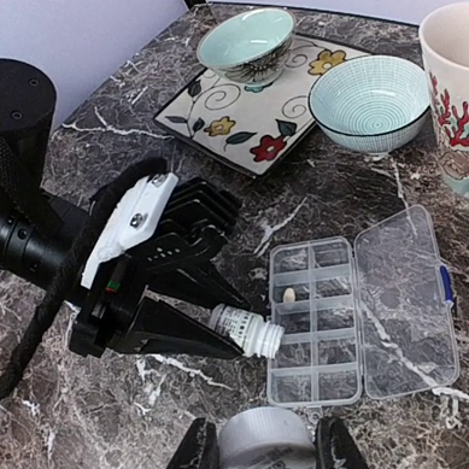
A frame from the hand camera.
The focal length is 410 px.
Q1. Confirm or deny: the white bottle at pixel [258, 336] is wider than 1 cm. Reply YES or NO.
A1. YES

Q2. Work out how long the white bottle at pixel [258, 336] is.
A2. Approximately 4.8 cm

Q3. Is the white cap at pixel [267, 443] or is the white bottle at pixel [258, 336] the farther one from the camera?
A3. The white bottle

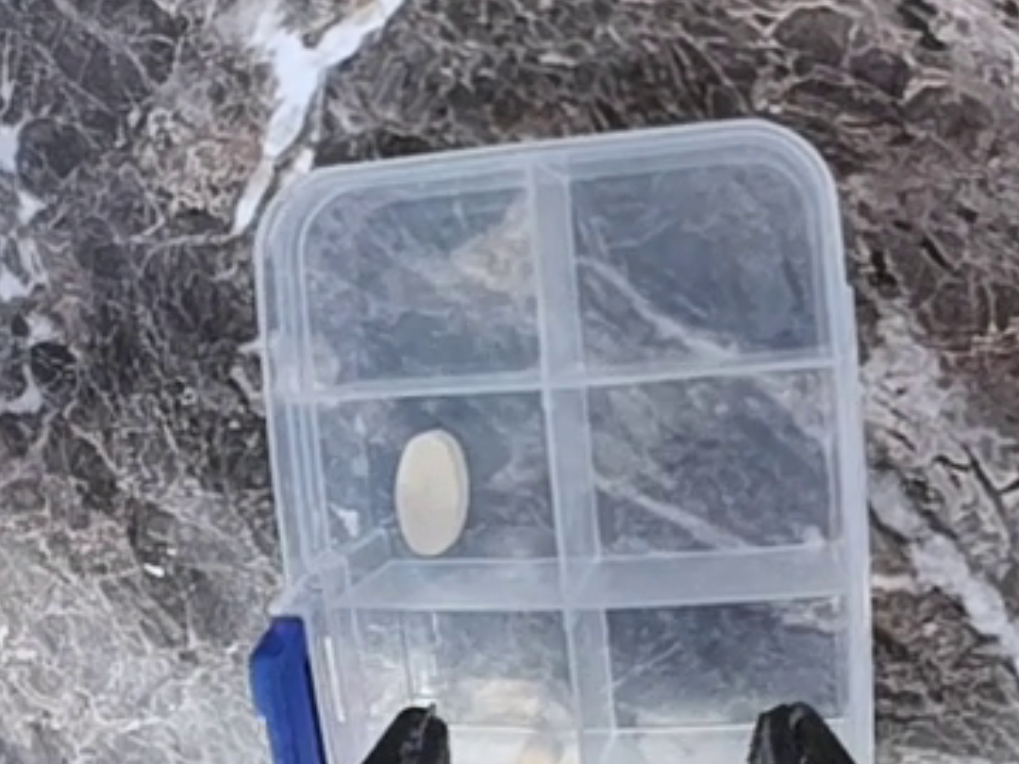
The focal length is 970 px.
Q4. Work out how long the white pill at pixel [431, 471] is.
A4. Approximately 1.6 cm

